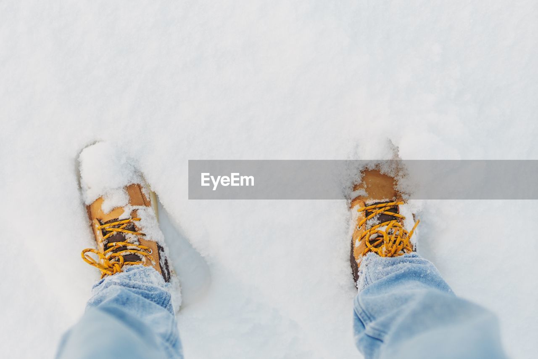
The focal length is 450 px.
Q1. Quick one: depth of the jeans at x=380, y=318? I need it in millimetres.
A1. Estimated at 526mm.

Q2. open gripper how much for the tan leather boot at x=378, y=220? I need it in millimetres.
A2. Close to 101mm.

Q3. What's the straight distance from the tan leather boot at x=378, y=220 over to the yellow shoelace at x=117, y=257? I need it in millimetres.
A3. Approximately 411mm.

